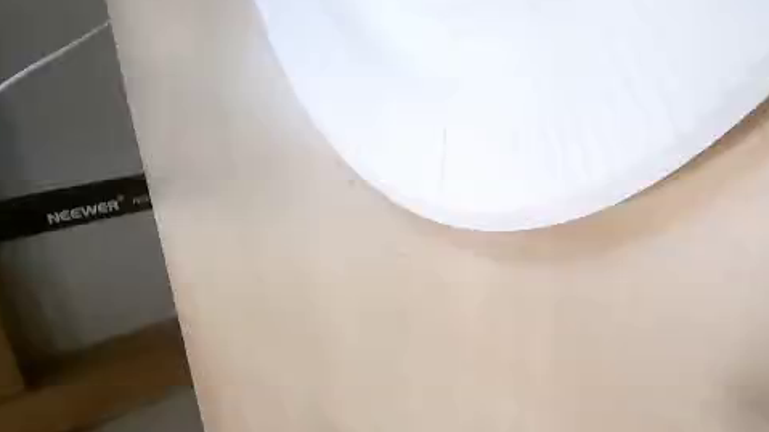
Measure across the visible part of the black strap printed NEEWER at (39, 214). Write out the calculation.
True size: about 2.6 cm
Edge pixels: (35, 192), (43, 232)
Size in the image = sqrt((43 - 35)^2 + (232 - 192)^2) = 41 px
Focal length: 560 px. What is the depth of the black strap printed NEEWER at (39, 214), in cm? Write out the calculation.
Depth = focal length * true size / size in the image = 560 * 2.6 / 41 = 35.5 cm
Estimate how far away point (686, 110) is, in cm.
9.2
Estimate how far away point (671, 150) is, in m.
0.095
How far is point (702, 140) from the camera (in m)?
0.091
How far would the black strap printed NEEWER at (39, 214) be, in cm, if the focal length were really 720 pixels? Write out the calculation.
Depth = focal length * true size / size in the image = 720 * 2.6 / 41 = 45.7 cm
